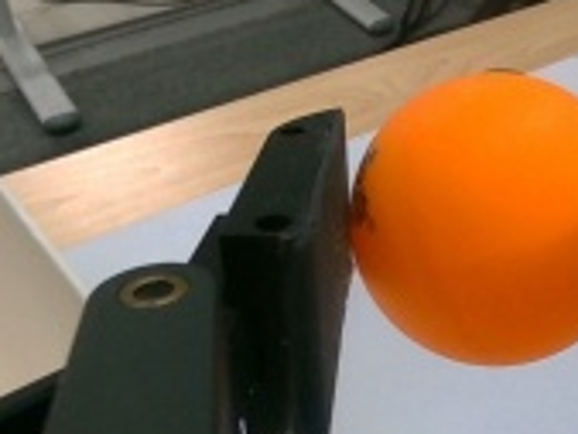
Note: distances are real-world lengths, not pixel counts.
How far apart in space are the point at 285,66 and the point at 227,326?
1759mm

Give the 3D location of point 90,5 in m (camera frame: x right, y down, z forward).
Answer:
(-0.482, -0.532, 2.009)

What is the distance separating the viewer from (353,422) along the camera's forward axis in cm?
32.3

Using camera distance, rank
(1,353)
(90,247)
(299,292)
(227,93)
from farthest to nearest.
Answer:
(227,93) > (90,247) > (1,353) > (299,292)

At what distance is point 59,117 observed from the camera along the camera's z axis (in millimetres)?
1578

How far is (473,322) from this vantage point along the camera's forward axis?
10.6cm

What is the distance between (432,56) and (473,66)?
1.36 inches

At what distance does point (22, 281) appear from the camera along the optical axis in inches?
9.26

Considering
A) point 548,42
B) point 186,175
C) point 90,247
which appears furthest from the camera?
point 548,42

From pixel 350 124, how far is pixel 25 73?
1321mm

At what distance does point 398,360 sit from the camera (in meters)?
0.34

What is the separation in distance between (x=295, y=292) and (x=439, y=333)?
36mm

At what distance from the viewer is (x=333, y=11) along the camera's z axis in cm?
200.5

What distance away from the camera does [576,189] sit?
100 millimetres

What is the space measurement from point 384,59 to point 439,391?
1.061ft

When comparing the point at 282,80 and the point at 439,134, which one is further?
the point at 282,80

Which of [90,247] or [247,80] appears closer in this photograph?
[90,247]

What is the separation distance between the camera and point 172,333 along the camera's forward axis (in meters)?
0.07

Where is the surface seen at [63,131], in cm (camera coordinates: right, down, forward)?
(-43.4, -16.8, 159.4)

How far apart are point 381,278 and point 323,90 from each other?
0.45m

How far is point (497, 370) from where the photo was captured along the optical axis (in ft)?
1.11

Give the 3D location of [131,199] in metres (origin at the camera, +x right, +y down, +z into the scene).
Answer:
(-0.090, -0.010, 0.471)

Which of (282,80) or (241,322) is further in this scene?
(282,80)
